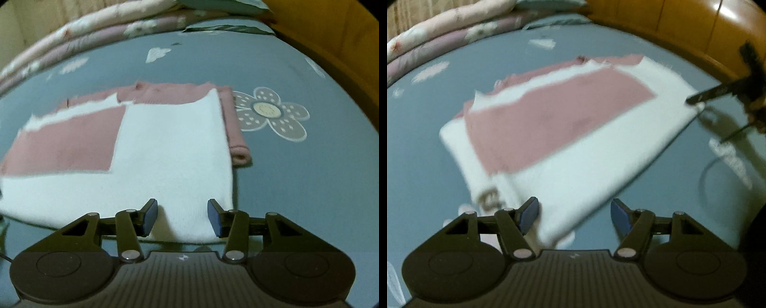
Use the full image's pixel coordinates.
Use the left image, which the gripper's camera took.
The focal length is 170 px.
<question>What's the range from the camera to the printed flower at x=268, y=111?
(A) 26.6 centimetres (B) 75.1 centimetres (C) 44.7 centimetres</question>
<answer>(A) 26.6 centimetres</answer>
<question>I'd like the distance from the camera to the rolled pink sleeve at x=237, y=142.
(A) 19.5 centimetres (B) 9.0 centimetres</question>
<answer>(A) 19.5 centimetres</answer>
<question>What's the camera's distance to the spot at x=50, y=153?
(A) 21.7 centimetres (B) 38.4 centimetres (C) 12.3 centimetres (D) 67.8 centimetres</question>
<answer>(A) 21.7 centimetres</answer>
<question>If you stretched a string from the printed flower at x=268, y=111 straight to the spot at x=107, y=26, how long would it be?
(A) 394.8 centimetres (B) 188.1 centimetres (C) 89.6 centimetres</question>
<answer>(C) 89.6 centimetres</answer>
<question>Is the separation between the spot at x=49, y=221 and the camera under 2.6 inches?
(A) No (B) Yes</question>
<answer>(A) No</answer>
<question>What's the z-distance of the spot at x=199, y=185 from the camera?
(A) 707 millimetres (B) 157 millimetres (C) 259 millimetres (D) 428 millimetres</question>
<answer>(B) 157 millimetres</answer>
